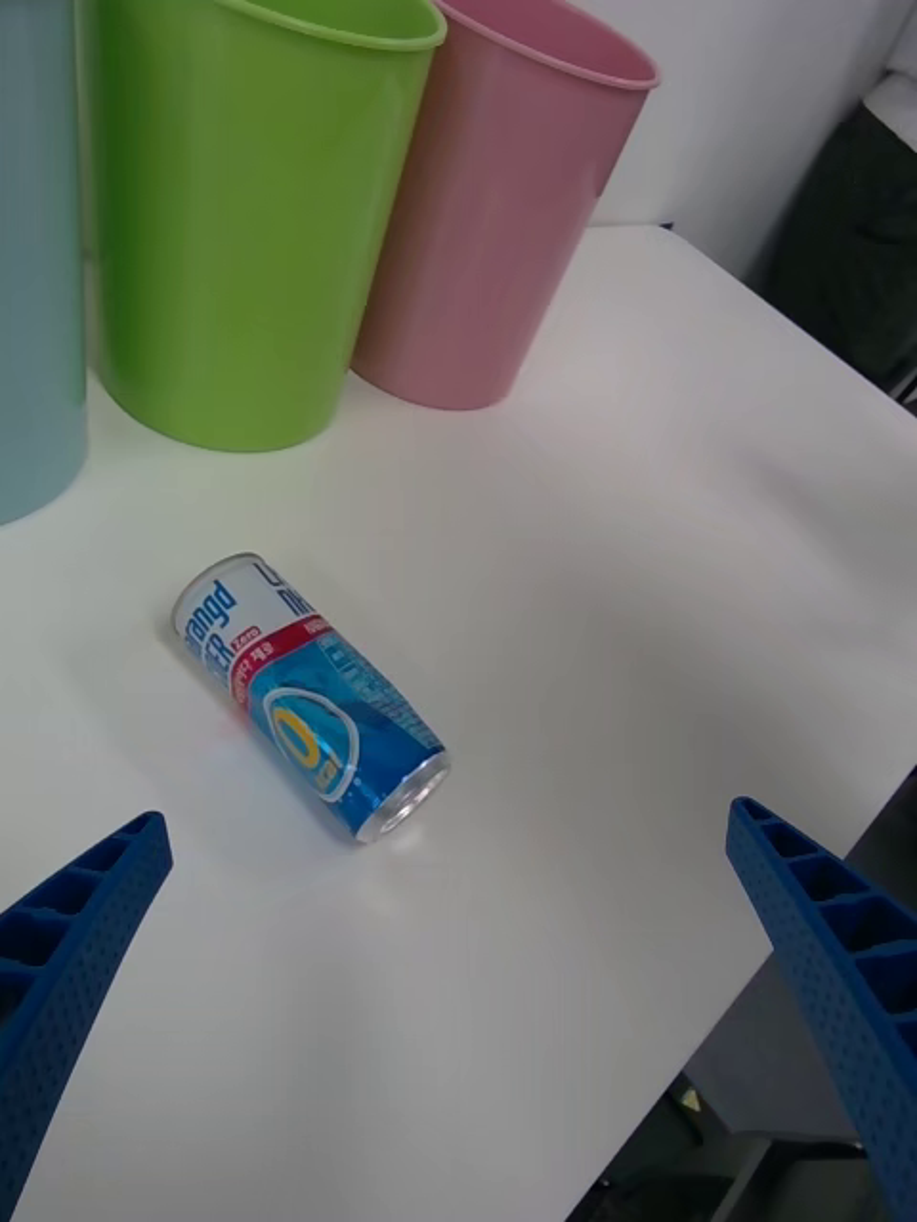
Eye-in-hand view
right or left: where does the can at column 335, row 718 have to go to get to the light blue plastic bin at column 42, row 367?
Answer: left
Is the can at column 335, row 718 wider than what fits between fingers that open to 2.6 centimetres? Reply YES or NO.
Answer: YES
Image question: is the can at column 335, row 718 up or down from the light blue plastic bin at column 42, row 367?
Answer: down
